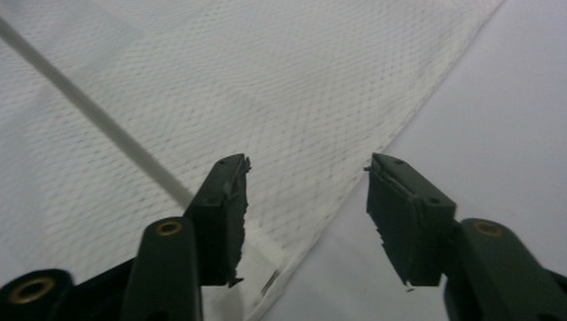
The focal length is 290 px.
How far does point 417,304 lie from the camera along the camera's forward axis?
5.54 inches

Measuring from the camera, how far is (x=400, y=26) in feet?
0.742

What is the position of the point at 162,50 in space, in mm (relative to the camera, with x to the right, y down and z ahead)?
(-92, -84, 222)

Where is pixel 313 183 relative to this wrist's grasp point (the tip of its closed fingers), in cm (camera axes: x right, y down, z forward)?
(0.9, 0.7, 5.6)

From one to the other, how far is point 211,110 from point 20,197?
4.86 inches

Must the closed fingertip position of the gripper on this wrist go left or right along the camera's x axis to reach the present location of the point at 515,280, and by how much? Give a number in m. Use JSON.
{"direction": "right", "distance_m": 0.034}

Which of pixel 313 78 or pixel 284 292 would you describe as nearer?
pixel 284 292

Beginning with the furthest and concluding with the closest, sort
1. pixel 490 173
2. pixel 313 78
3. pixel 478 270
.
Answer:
pixel 313 78
pixel 490 173
pixel 478 270

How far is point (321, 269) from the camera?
0.149m

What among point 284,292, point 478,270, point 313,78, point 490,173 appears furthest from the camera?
point 313,78

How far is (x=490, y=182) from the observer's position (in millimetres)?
166

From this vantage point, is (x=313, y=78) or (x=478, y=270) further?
(x=313, y=78)

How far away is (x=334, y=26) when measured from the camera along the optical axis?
228mm

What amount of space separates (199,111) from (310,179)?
8.8cm

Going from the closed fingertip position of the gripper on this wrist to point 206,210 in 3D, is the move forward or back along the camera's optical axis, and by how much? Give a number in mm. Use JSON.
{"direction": "back", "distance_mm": 40}

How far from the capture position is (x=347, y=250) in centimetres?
15.2

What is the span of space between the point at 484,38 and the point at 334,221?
0.186 meters

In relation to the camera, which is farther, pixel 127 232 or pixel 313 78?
pixel 313 78

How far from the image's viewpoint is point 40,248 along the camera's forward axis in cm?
15.7

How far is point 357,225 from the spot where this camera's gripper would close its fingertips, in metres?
0.063

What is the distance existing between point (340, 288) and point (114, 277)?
112 millimetres

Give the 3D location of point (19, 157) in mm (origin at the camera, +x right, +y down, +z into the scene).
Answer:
(-167, -2, 183)

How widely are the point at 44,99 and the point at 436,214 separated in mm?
252

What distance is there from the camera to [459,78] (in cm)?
20.1

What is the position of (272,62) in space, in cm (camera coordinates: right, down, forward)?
(-0.8, -7.2, 21.2)

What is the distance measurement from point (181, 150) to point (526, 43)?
0.258 metres

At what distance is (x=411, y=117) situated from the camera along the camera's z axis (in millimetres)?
187
